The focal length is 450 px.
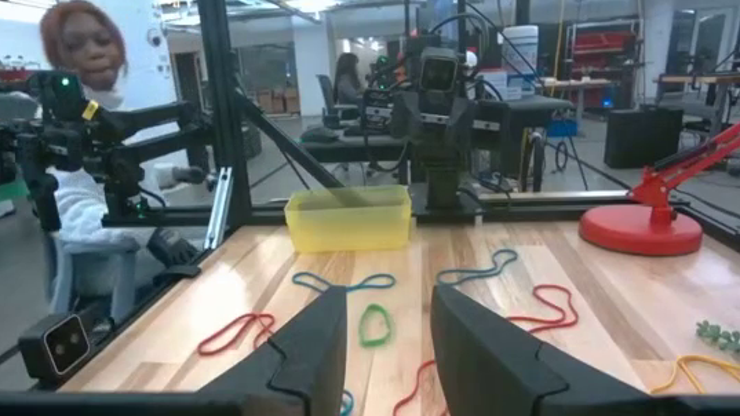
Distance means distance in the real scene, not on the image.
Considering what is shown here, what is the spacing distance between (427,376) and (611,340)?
0.179 metres

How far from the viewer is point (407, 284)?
0.547 metres

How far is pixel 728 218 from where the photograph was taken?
65.1 cm

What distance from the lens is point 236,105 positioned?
0.738 m

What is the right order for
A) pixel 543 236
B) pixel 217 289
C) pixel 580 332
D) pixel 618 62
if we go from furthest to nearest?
pixel 618 62
pixel 543 236
pixel 217 289
pixel 580 332

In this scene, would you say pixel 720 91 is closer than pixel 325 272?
No

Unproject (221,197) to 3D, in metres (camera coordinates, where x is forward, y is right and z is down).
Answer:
(0.738, -0.248, -0.017)

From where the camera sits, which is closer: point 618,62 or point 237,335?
point 237,335

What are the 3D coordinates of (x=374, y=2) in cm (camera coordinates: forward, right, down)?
(382.1, 3.0, -172.1)

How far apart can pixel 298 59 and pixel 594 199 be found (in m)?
3.540

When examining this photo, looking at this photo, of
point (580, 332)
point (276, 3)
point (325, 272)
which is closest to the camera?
point (580, 332)

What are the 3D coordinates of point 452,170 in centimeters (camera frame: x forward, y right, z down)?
(74.1, 13.4, -6.1)

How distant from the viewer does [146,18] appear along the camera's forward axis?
9.046 ft

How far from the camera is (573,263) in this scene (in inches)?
22.98

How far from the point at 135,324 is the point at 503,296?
411mm

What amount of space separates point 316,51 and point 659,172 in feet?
11.997

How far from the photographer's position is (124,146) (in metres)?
0.780

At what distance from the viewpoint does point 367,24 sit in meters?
3.882

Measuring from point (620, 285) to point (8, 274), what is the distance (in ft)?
11.070

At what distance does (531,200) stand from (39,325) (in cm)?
72.6

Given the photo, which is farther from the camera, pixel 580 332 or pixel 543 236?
pixel 543 236

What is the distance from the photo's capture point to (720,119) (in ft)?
14.838

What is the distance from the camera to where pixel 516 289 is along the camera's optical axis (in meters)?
0.520
